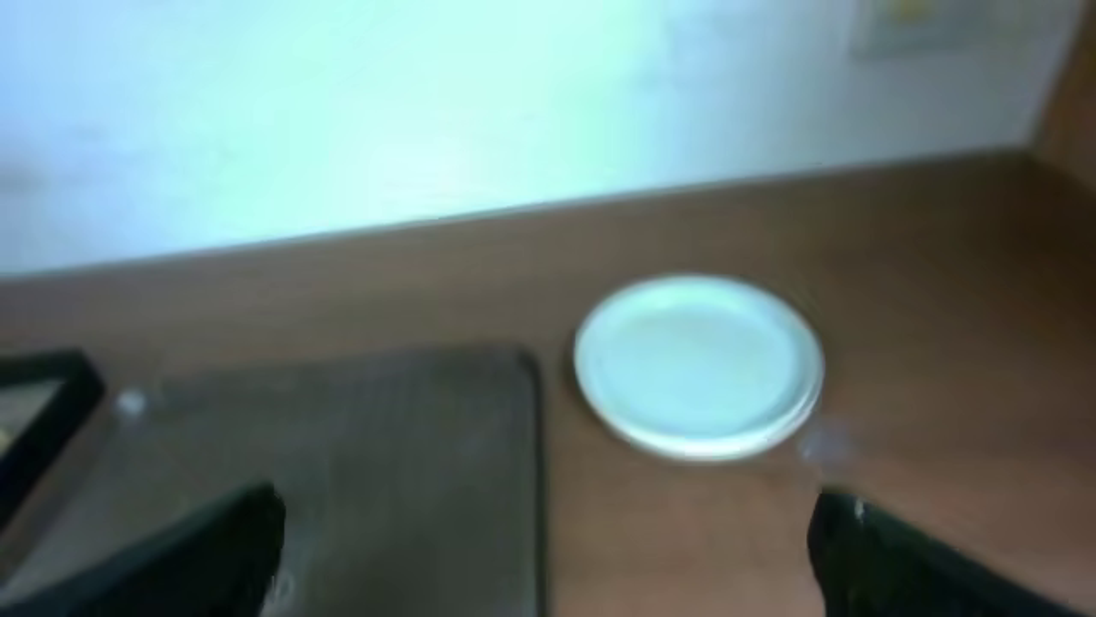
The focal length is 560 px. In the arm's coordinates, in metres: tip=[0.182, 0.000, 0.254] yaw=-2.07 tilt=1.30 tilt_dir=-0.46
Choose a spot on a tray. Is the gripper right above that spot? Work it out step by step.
Tray: at (343, 465)
Going straight down, the gripper lands: below the picture
Error right in the picture: about -0.194 m
Error up in the picture: about 0.197 m
Picture right, in the arm's axes = (cos(yaw), sin(yaw)) = (cos(-2.07), sin(-2.07)) = (-0.479, -0.878)
Picture up, in the arm's axes = (-sin(yaw), cos(yaw)) = (0.878, -0.479)
Move = error right * picture right + error up * picture up = -0.194 * (-0.479, -0.878) + 0.197 * (0.878, -0.479) = (0.266, 0.076) m
Goal = tip + move = (0.182, 0.000) + (0.266, 0.076) = (0.448, 0.076) m
Distance to move = sqrt(0.266^2 + 0.076^2) = 0.277 m
Lined up (within 0.02 m)? 0.277 >= 0.02, so no
